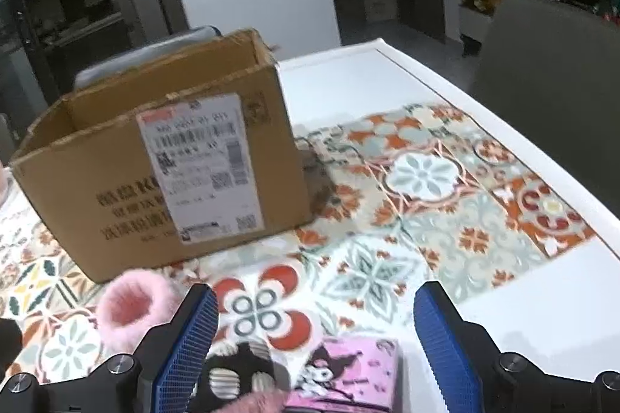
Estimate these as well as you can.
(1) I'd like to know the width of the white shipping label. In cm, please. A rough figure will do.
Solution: To grasp the white shipping label, the gripper must open about 7 cm.
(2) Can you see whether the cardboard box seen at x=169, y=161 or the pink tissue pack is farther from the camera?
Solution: As for the cardboard box seen at x=169, y=161 and the pink tissue pack, the farther away is the cardboard box.
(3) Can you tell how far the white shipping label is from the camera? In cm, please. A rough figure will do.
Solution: From the lens, the white shipping label is about 26 cm away.
